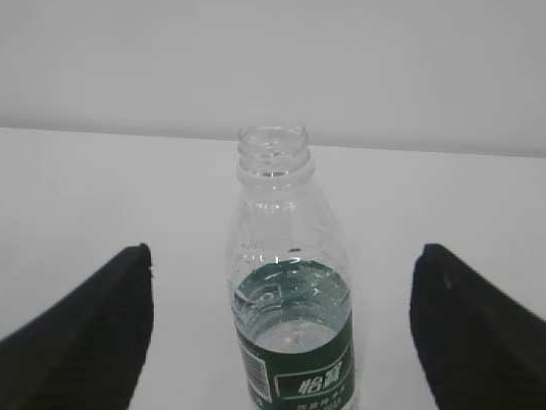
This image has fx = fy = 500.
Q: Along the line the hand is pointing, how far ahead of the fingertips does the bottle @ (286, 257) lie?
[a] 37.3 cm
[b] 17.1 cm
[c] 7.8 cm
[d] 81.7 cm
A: [c]
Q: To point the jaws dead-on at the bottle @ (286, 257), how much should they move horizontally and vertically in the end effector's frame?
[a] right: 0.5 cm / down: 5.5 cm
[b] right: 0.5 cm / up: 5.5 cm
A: [a]
